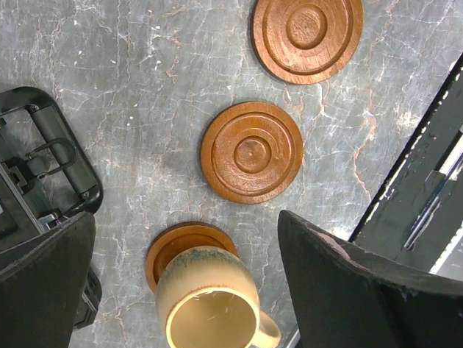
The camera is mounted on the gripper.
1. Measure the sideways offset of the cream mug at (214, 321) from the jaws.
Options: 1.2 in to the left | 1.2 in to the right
1.2 in to the right
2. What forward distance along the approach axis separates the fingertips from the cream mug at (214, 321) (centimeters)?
1.4 cm
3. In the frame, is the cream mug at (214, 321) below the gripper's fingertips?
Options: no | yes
yes
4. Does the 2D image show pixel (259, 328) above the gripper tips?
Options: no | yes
no
